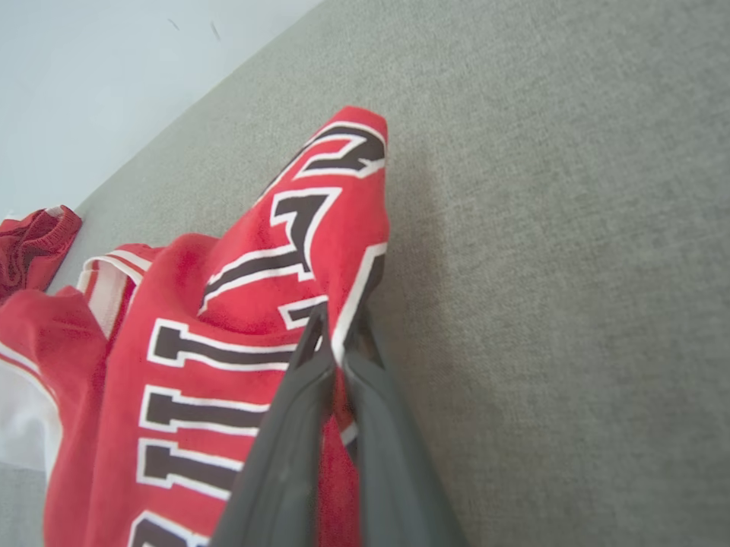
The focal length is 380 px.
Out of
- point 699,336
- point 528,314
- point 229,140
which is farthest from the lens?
point 229,140

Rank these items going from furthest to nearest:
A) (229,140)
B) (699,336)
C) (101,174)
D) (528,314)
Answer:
(101,174) → (229,140) → (528,314) → (699,336)

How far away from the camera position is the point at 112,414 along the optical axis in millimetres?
117

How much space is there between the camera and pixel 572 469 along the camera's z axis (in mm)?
87

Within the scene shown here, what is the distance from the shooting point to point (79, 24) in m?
0.430

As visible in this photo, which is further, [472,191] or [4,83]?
[4,83]

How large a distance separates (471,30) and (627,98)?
0.249 feet

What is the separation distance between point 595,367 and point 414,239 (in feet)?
0.224

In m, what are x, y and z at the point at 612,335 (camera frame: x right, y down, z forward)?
(0.062, 0.015, 0.093)

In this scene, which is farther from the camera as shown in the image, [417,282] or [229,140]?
[229,140]

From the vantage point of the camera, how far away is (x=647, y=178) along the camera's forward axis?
0.334 ft

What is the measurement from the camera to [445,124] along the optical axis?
0.147 meters

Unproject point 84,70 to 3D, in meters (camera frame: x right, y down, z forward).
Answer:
(-0.358, -0.259, 0.474)

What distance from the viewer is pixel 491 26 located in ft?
0.508

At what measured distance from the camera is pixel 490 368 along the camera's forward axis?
0.346 feet

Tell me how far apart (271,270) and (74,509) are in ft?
0.365

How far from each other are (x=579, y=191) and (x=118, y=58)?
56.4 centimetres

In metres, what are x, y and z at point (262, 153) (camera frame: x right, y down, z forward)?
(-0.058, -0.068, 0.216)

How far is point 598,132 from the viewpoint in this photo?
0.113 metres

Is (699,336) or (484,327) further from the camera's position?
(484,327)

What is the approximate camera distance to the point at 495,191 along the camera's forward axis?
0.125 metres

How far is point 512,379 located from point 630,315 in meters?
0.033

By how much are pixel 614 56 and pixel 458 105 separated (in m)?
0.050
